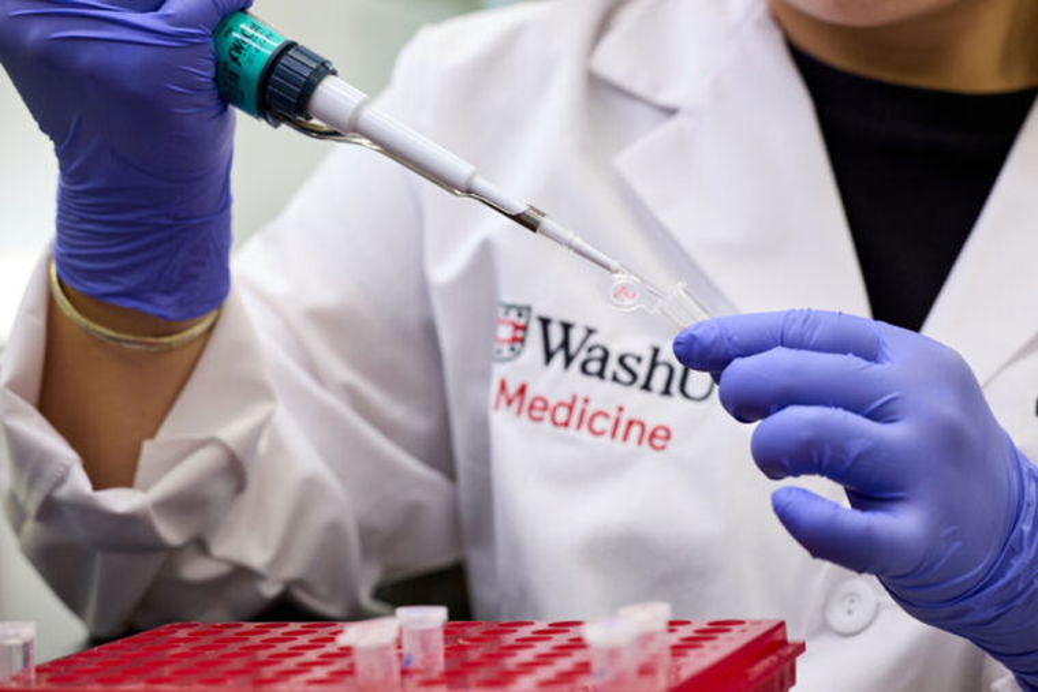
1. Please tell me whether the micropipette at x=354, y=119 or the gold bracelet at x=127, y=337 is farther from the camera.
The gold bracelet lies farther out.
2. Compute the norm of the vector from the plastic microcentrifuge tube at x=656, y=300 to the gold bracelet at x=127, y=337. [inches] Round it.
8 in
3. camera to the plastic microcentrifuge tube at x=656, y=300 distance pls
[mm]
About 634 mm from the camera.
